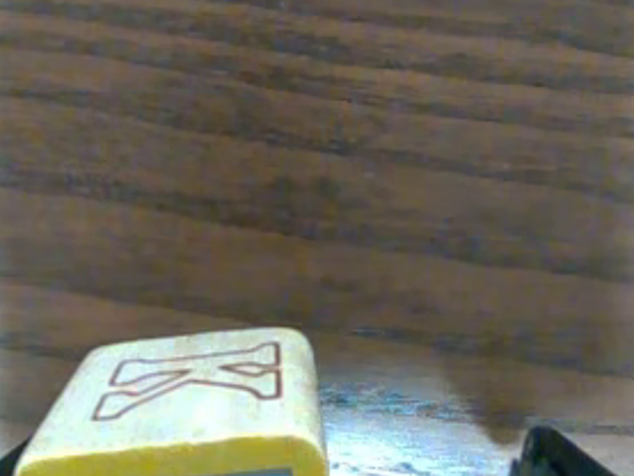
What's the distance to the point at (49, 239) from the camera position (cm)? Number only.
9.5
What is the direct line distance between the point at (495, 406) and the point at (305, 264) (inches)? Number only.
1.3
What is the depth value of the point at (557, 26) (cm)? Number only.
9.3
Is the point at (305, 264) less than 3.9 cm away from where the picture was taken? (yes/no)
No
